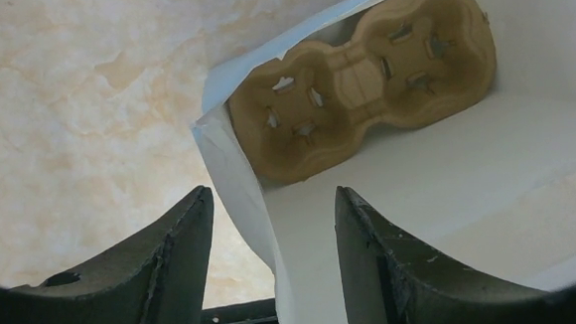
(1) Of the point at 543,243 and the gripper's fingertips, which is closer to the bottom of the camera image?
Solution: the point at 543,243
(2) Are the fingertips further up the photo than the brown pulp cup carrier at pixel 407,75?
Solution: no
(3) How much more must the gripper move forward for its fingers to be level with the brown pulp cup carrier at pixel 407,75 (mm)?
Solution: 211 millimeters
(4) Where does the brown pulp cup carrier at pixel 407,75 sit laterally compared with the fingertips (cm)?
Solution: 11.9 centimeters right
